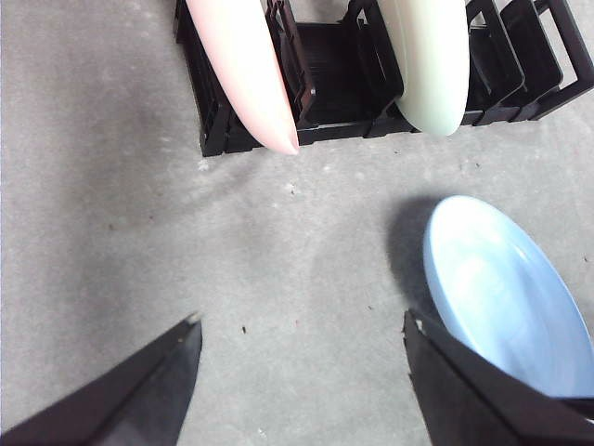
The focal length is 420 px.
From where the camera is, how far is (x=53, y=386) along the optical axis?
0.273m

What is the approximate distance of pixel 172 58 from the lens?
0.363 metres

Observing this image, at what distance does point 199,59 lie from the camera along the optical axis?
30.8cm

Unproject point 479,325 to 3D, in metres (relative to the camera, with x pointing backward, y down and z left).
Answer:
(-0.395, 0.095, -0.163)

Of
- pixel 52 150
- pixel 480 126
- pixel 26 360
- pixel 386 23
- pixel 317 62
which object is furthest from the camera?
pixel 480 126

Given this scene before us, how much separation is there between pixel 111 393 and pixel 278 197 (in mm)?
288

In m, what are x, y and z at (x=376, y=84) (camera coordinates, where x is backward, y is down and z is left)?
(-0.386, -0.127, -0.066)

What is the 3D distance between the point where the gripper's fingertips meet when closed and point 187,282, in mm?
216

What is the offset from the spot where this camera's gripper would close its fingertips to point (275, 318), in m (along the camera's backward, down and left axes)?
(-0.212, 0.046, 0.024)

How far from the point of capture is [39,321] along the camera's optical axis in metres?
0.280

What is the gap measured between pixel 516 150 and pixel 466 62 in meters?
0.241

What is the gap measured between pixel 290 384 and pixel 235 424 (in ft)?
0.159

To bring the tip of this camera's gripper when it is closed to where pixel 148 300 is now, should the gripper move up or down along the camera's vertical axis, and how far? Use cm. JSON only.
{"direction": "down", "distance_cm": 2.6}

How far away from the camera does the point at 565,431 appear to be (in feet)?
0.222

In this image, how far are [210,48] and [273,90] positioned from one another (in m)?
0.041

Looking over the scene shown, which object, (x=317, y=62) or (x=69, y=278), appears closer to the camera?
(x=69, y=278)

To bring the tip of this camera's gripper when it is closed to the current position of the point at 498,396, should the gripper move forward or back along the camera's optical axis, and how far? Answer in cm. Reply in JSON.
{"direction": "back", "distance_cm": 4.6}

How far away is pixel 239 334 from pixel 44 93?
0.771 feet

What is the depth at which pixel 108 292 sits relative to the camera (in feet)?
0.980

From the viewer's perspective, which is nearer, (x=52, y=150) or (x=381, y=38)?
(x=52, y=150)

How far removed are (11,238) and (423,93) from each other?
307 millimetres

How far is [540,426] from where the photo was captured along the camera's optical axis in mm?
69

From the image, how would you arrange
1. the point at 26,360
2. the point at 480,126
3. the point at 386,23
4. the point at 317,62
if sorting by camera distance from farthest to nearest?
1. the point at 480,126
2. the point at 317,62
3. the point at 386,23
4. the point at 26,360

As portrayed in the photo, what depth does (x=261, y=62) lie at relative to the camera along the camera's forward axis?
23.7cm

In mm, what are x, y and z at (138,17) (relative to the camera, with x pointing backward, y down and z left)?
(-362, -177, 141)

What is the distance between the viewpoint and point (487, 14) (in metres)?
0.423
